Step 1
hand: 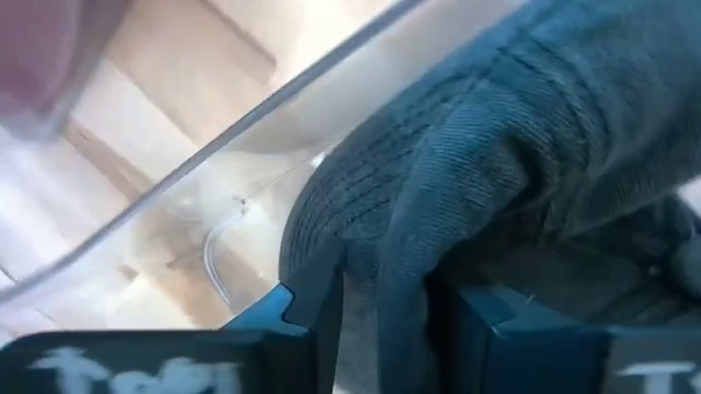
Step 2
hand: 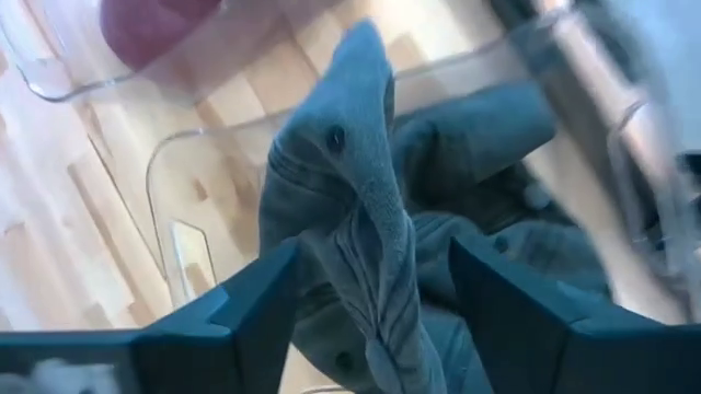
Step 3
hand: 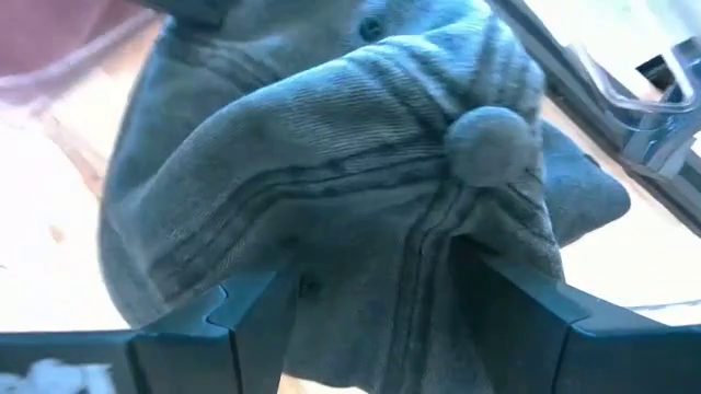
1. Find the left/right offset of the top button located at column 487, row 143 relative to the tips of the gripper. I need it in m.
Close to 0.020 meters to the right.
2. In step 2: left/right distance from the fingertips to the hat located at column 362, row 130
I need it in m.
Close to 0.007 meters to the left.
